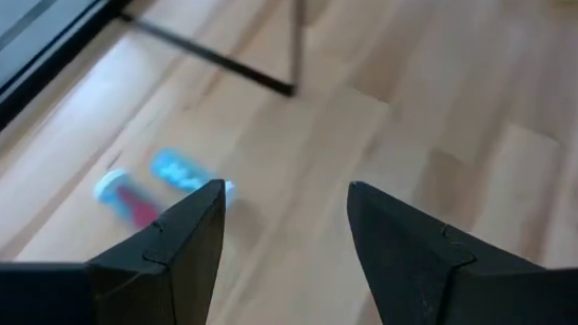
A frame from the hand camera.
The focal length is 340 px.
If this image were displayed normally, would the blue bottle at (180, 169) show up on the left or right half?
left

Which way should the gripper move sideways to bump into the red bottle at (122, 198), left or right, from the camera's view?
left

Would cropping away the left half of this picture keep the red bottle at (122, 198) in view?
no

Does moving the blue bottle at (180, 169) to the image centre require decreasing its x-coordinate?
no

